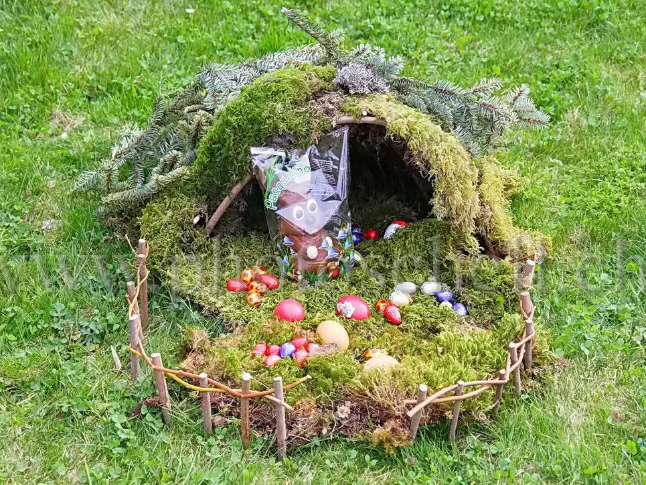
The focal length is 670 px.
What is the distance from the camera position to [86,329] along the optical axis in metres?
3.62

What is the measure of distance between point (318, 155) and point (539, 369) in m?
1.63

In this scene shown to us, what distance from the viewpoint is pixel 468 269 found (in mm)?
3785

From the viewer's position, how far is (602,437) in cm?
303

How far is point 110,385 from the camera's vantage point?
129 inches

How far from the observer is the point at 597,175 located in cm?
474

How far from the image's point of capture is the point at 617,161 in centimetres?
480

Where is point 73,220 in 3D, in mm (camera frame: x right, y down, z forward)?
(-1591, -143, 4241)

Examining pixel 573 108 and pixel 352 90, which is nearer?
pixel 352 90

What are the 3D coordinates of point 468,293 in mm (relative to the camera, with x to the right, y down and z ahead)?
(808, 284, 3728)

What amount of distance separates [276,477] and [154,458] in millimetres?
542

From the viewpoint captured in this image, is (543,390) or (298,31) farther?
(298,31)

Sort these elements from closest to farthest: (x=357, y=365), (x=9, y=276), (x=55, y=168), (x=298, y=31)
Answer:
(x=357, y=365), (x=9, y=276), (x=55, y=168), (x=298, y=31)

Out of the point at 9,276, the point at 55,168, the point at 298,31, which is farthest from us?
the point at 298,31

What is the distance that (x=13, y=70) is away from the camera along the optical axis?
17.5 ft

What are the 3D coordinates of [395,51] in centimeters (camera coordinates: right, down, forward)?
(61, -161, 566)

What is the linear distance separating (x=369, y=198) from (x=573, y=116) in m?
1.83

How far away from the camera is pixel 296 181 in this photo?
3.71 meters

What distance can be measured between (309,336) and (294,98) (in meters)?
1.29

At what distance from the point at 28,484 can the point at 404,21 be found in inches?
184

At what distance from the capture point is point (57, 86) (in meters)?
5.29

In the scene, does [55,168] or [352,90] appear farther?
[55,168]

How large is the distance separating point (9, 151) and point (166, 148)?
1.43 metres
